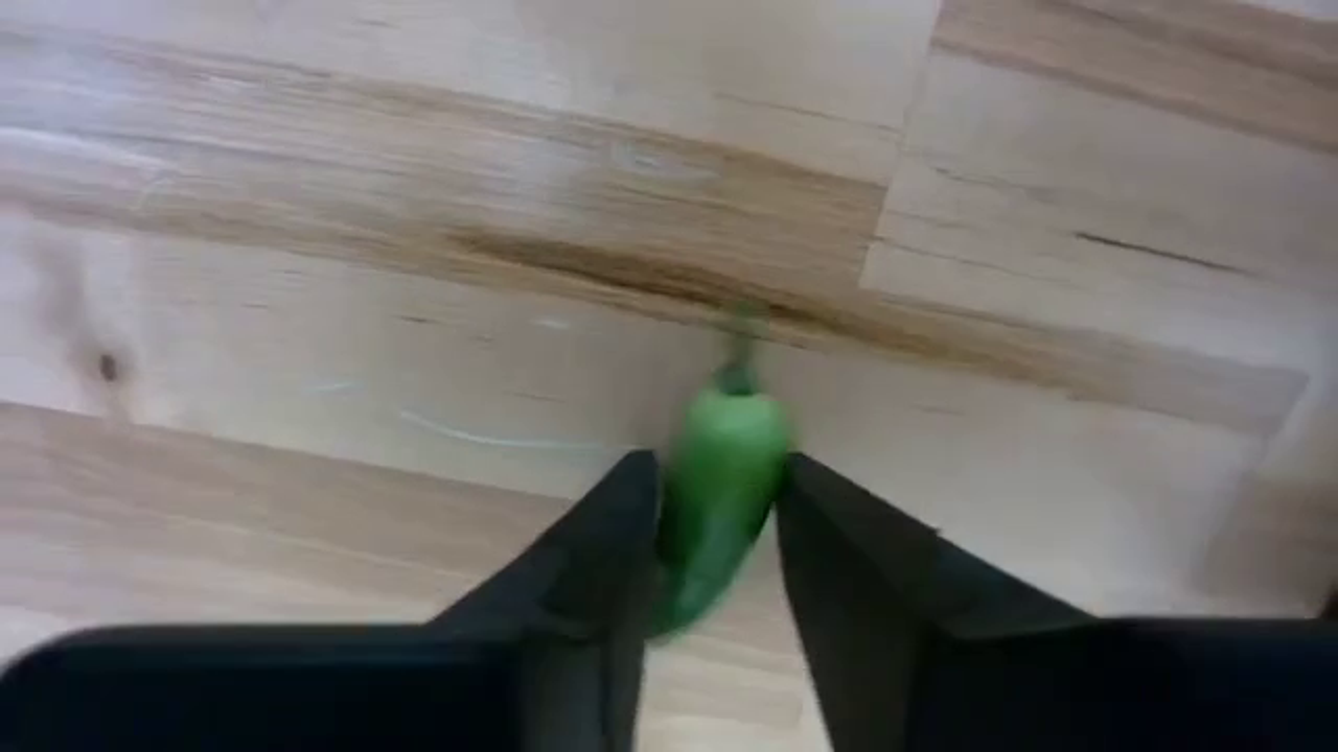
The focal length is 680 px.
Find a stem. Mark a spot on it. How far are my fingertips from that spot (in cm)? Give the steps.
Where the fingertips would meet: at (730, 486), depth ≈ 10.9 cm
Stem: at (739, 372), depth ≈ 10.2 cm
Forward = object depth - fingertip depth = 10.2 - 10.9 = -0.7 cm
Right of the fingertips ≈ 0.1 cm
Down from the fingertips ≈ -1.8 cm
Straight-line distance = √(forward² + right² + down²) = √((-0.7)² + 0.1² + (-1.8)²) = 1.9 cm
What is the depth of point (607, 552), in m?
0.07
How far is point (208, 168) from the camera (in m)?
0.09
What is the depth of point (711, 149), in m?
0.09
